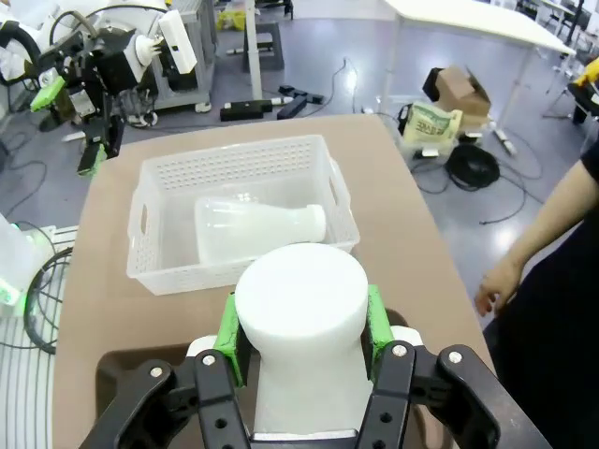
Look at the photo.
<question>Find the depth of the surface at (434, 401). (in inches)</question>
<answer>3.8</answer>
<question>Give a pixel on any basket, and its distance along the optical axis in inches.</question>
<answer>(235, 168), 20.7 in</answer>
